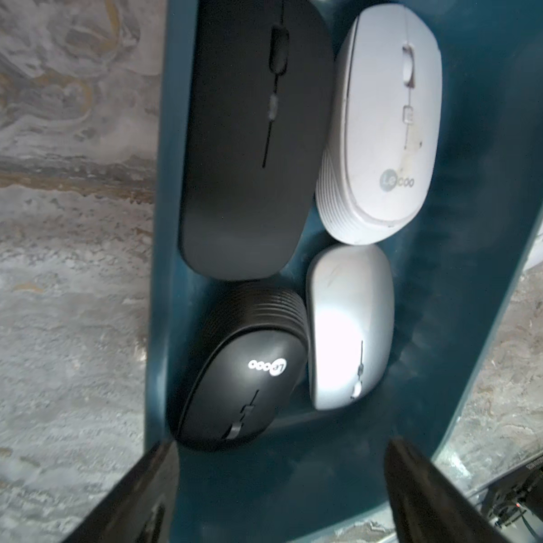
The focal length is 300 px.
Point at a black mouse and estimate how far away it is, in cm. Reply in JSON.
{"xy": [248, 360], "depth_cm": 14.3}
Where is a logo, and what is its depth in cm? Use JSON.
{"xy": [275, 368], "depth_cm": 15.0}
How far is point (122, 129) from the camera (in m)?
0.120
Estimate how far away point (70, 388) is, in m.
0.147
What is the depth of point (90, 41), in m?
0.108
